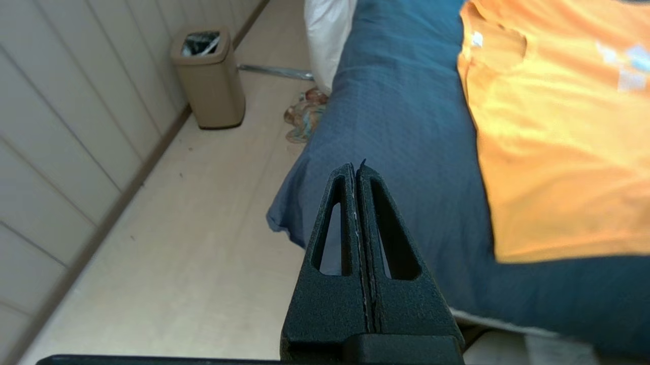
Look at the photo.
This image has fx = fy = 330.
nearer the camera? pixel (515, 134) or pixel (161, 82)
Pixel (515, 134).
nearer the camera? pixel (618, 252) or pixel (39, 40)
Pixel (618, 252).
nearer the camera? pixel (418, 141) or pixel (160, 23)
Pixel (418, 141).
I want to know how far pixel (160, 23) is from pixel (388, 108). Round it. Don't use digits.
Ninety-four centimetres.
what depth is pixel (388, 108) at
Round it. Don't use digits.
Thirty-eight centimetres.
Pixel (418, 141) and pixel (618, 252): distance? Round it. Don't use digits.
Twenty-two centimetres.
